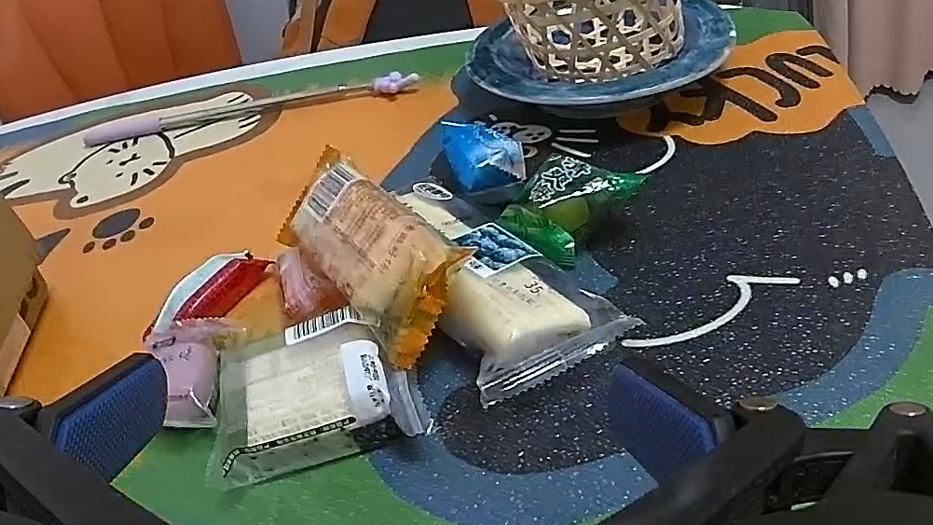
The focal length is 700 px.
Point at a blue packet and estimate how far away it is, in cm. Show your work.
Pixel: (485, 160)
Edges: (446, 159), (522, 148)
Apparent size = √((522 - 446)² + (159 - 148)²) = 77 px
Real size ≈ 3.7 cm
Distance = focal length · real size / apparent size = 700 · 3.7 / 77 = 33.6 cm
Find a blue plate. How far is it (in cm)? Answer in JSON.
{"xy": [500, 67], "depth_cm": 39.5}
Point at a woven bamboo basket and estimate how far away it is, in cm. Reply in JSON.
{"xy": [588, 0], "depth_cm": 33.2}
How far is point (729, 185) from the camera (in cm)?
29.5
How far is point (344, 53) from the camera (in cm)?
57.6
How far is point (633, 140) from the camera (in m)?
0.35
